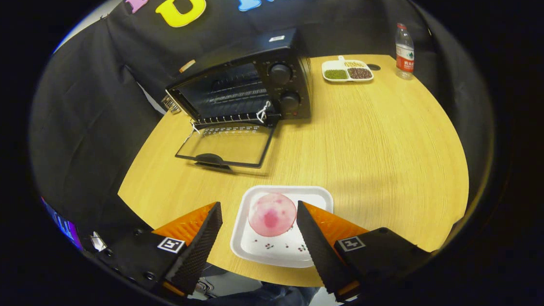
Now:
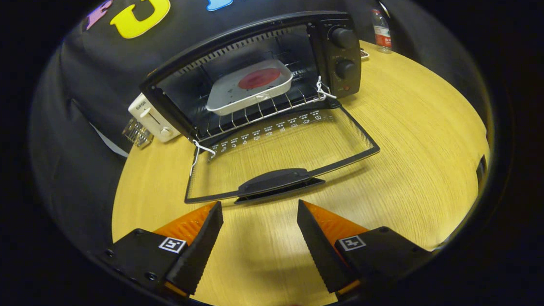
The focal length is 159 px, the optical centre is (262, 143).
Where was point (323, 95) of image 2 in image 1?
[264, 116]
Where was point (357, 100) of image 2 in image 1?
[308, 124]
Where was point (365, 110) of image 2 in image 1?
[306, 135]
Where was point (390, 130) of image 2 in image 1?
[309, 158]
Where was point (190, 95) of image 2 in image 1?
[202, 91]
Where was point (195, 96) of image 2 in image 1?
[207, 91]
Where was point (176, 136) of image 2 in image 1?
hidden
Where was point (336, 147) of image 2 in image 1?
[260, 154]
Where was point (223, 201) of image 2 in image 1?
[194, 162]
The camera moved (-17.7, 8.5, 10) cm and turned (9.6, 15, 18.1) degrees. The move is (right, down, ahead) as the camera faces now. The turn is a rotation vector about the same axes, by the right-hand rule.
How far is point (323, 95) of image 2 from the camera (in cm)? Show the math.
In image 1: (264, 116)
Lens distortion: too large to triangulate
Depth ≈ 20.7 cm
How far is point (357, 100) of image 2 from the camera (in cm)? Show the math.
In image 1: (308, 124)
Lens distortion: too large to triangulate
Depth ≈ 25.1 cm
